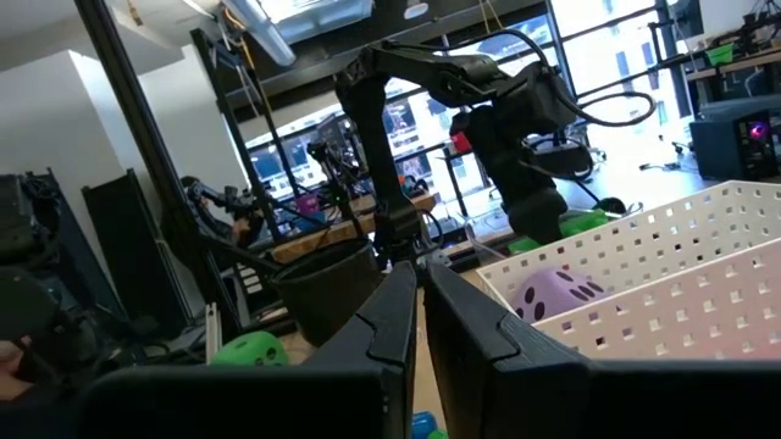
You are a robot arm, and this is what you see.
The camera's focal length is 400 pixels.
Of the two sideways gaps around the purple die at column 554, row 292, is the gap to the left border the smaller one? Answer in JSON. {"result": "no"}
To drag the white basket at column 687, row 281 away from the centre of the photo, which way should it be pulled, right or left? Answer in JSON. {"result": "right"}
